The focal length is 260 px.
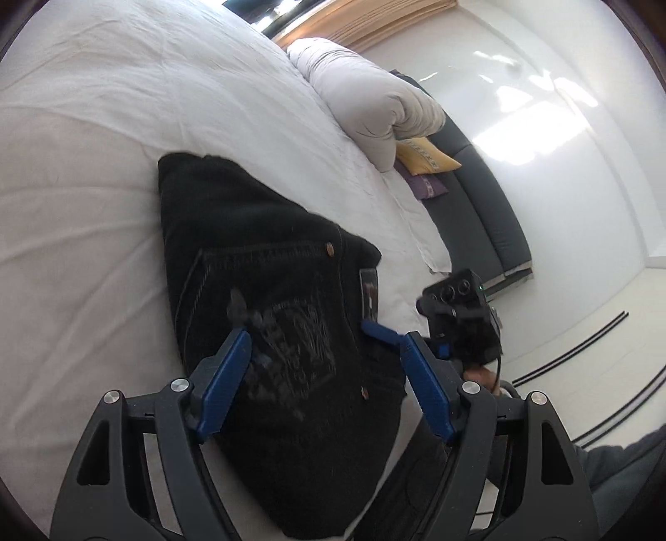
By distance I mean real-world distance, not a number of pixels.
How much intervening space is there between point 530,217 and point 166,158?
6.980 feet

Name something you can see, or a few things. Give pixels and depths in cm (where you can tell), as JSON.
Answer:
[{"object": "white wrinkled bed sheet", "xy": [104, 174]}, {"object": "dark grey bench", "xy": [483, 208], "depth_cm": 159.6}]

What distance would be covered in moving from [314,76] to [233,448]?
1543 mm

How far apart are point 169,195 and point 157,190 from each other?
2.9 cm

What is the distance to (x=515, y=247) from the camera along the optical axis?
149.3 centimetres

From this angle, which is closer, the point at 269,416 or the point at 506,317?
the point at 269,416

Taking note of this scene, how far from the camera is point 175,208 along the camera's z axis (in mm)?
158

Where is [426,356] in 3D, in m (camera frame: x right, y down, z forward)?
(0.040, 0.034, 0.094)

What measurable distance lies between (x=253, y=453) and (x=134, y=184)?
211 mm

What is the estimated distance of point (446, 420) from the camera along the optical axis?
63mm

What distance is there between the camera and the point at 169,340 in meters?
0.14

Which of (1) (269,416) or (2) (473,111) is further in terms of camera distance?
(2) (473,111)

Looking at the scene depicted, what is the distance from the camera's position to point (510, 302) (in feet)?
5.21

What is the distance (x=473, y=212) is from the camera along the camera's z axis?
1605 millimetres

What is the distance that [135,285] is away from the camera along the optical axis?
136 millimetres

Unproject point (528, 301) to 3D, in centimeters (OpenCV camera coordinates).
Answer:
(152.7, 22.7, 151.3)

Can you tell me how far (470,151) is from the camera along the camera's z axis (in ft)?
5.31
